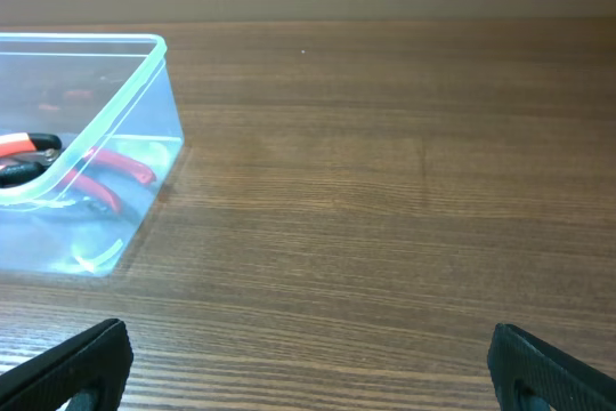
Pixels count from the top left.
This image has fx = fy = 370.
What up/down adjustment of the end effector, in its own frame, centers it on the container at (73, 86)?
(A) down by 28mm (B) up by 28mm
B
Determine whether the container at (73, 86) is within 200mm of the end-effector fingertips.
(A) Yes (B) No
B
